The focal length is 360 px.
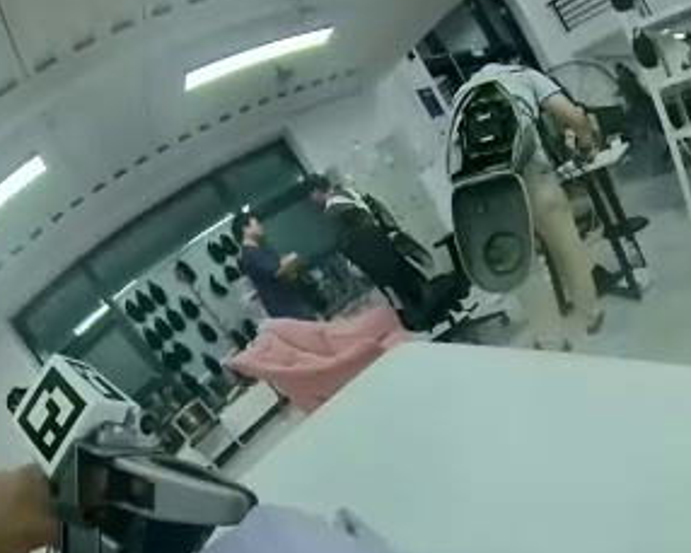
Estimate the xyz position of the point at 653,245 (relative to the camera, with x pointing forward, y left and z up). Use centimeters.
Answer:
(198.1, -202.5, 36.9)

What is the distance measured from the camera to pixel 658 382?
0.454ft

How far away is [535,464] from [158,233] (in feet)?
15.379

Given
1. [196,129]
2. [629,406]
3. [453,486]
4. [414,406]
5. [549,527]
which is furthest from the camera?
[196,129]

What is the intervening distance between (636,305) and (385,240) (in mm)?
1377

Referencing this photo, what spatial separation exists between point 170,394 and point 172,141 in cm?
256.5

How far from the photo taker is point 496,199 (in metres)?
1.324

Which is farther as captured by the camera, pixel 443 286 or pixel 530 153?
pixel 443 286

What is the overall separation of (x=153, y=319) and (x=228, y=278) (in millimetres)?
915

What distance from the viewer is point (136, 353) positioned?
12.717 feet

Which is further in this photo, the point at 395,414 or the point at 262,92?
the point at 262,92

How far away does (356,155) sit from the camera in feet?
14.091

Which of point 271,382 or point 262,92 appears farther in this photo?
point 262,92

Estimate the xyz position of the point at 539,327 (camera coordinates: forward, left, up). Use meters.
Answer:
(1.517, -0.882, -0.198)

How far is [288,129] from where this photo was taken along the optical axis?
460.9 centimetres

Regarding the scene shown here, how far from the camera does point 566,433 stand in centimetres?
14.6

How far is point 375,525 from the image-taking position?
0.582 ft

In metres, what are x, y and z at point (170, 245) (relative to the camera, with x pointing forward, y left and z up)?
(4.261, 1.934, 0.408)

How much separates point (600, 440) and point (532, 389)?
3.02 inches

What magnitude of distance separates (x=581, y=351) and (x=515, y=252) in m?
0.653

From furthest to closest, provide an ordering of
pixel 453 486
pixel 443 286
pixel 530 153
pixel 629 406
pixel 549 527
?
pixel 443 286, pixel 530 153, pixel 453 486, pixel 629 406, pixel 549 527

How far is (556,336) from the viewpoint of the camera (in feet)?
4.904

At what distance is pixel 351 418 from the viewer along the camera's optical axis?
357 mm
